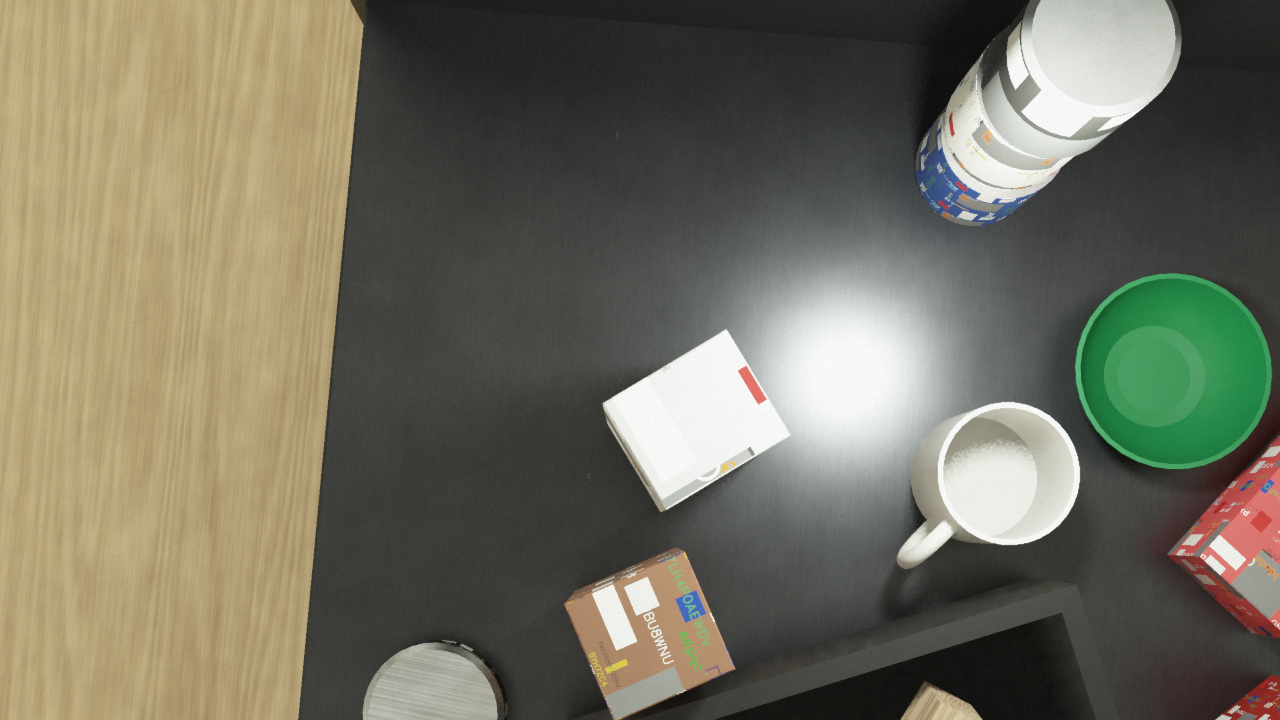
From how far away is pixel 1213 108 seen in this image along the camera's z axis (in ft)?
3.97

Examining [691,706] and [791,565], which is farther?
[791,565]

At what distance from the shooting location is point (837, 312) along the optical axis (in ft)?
3.93

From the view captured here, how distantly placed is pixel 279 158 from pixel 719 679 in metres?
1.15

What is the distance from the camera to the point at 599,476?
1.19m

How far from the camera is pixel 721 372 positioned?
0.99 metres

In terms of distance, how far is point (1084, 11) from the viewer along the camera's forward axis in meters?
0.88

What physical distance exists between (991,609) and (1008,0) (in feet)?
1.14

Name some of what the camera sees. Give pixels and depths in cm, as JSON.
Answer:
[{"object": "bowl", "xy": [1173, 371], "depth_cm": 119.2}]

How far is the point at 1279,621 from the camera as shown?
1.11 meters

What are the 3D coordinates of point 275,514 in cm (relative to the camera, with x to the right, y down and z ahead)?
(-39.7, 16.8, 208.6)

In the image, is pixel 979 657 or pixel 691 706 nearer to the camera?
pixel 691 706

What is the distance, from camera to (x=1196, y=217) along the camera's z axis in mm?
1204

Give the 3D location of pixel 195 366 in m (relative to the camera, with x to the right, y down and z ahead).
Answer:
(-0.488, 0.007, 2.099)

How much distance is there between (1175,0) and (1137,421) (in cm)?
26.6

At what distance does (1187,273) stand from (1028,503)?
6.98 inches

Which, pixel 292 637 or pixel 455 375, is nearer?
pixel 455 375

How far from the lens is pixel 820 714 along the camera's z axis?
3.851 ft
